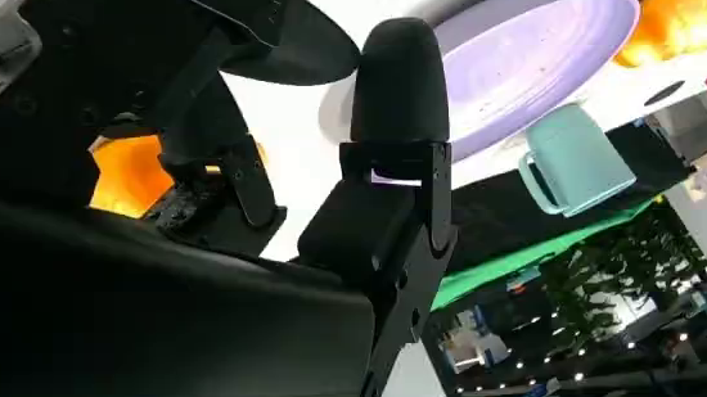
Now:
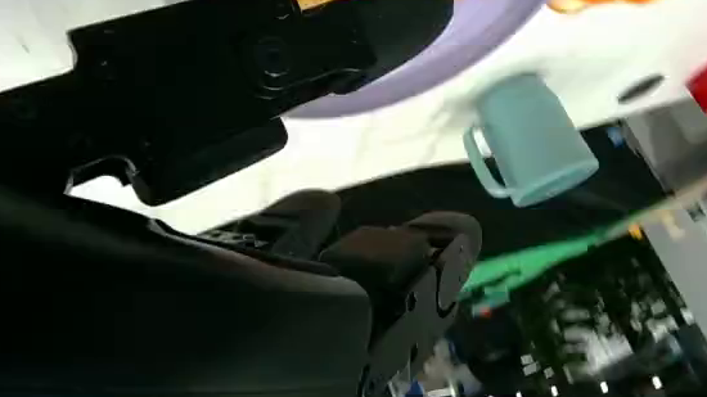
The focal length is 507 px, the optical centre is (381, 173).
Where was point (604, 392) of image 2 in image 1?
[631, 349]
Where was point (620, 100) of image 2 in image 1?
[646, 105]
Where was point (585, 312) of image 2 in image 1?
[610, 276]
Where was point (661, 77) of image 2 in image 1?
[683, 82]
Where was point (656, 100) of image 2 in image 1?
[677, 98]
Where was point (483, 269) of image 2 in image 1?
[521, 255]
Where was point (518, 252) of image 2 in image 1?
[553, 238]
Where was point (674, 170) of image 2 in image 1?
[691, 136]
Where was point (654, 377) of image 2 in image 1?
[681, 332]
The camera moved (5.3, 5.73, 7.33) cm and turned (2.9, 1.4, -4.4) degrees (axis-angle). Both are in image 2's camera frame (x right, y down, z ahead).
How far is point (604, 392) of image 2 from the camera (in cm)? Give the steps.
Match in image 1: (631, 349)
Lens distortion: small
Without the rotation = (631, 349) rotated by (-2.9, -1.4, 4.4) degrees = (605, 395)
Shift in y = 395 - 392 = 3 px, too small to triangulate
Depth by eye ~ 362.7 cm
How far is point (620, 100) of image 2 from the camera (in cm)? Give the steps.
Match in image 1: (646, 105)
Lens distortion: small
Without the rotation = (646, 105) rotated by (-2.9, -1.4, 4.4) degrees = (633, 151)
Shift in y = 151 - 100 = 51 px
Pixels from centre = 151 - 173 = -22 px
Depth = (focal length * move down - pixels from centre * move ahead) / shift = (507 * 5.73 - (-22) * 7.33) / 51 = (2905.11 - (-161.26)) / 51 = 3066.37 / 51 = 60.1 cm
